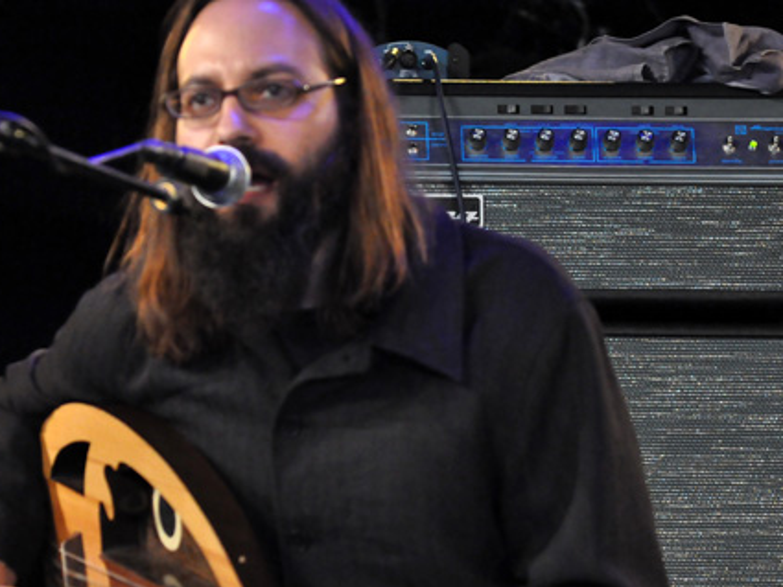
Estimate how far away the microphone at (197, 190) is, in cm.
577.5
